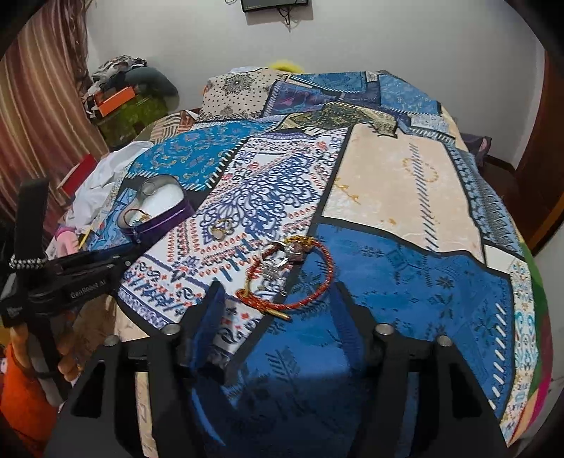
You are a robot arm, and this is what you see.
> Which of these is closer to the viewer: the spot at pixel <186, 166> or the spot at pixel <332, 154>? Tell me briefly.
The spot at pixel <332, 154>, by the look of it.
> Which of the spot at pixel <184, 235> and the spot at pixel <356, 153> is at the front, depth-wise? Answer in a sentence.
The spot at pixel <184, 235> is in front.
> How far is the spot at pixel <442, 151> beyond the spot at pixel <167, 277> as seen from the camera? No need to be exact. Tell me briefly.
Roughly 10 centimeters farther from the camera.
